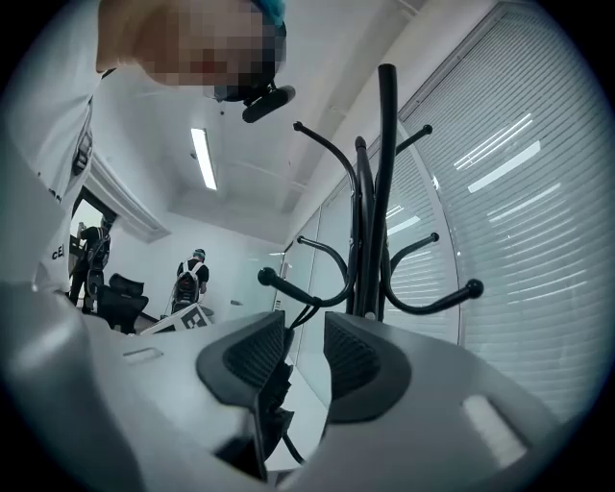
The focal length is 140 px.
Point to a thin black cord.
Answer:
(300,316)

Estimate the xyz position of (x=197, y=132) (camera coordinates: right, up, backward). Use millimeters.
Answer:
(-1588, 1611, -1507)

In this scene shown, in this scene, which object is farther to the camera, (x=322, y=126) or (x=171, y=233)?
(x=171, y=233)

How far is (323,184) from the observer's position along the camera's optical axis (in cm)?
205.7

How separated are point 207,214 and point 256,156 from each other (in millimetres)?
2099

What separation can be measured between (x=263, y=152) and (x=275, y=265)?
8.227 ft

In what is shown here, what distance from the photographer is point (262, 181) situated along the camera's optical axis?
3.210 m

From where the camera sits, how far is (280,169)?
9.507ft

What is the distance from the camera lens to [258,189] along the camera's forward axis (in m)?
3.482

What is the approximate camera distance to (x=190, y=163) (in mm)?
2688

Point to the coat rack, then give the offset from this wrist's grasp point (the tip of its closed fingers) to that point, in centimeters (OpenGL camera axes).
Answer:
(384,193), offset (9.4, 10.8, -4.0)

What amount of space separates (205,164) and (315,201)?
6.784ft

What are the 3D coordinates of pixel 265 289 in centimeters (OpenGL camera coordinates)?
(-93.8, -108.2, -318.0)

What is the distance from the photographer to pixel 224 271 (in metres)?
3.081

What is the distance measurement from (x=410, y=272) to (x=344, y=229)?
81.5 centimetres

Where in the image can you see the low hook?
(286,289)

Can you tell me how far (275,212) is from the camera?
3968mm

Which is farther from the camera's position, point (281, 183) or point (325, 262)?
point (281, 183)

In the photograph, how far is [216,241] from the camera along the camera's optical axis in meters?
3.270

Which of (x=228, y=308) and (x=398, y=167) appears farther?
(x=228, y=308)
